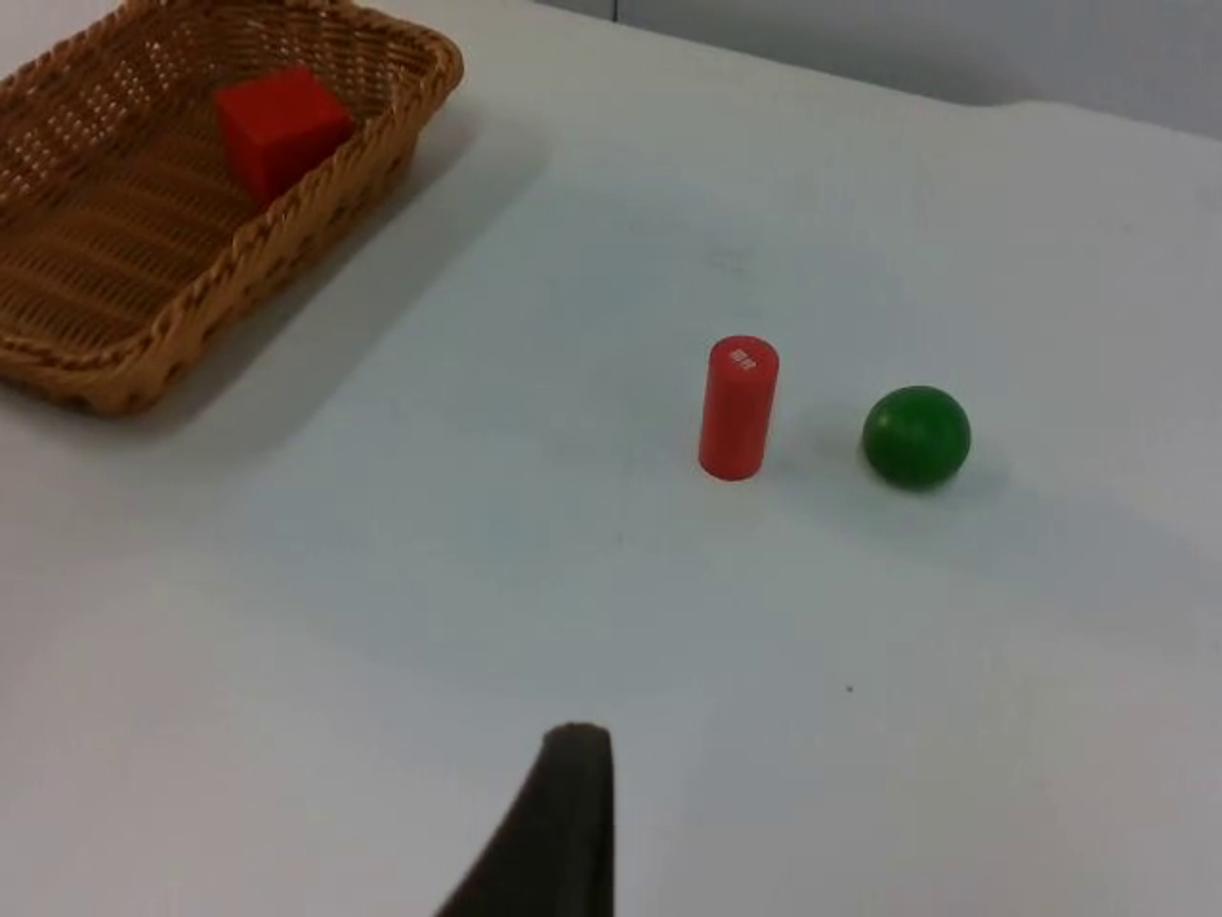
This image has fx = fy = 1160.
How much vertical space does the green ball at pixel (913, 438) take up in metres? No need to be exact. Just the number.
0.04
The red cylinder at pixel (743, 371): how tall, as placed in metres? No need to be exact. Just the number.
0.06
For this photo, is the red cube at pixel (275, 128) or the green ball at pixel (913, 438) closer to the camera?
green ball
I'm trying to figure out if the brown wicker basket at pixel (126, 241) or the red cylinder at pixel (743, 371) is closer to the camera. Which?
red cylinder
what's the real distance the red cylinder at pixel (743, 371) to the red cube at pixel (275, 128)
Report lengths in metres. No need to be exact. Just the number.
0.27
